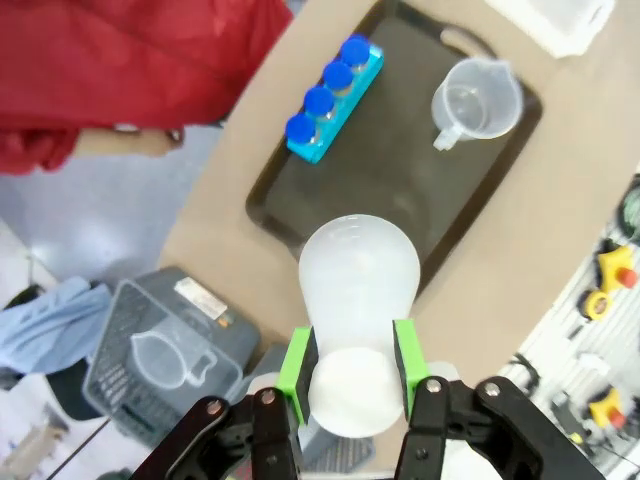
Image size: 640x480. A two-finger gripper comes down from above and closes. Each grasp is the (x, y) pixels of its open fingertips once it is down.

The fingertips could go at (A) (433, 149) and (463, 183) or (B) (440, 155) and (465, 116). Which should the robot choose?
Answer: B

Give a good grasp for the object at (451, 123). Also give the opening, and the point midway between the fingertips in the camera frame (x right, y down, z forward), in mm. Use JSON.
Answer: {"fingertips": [[469, 115], [475, 155]], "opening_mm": 49, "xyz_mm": [179, -132, 398]}

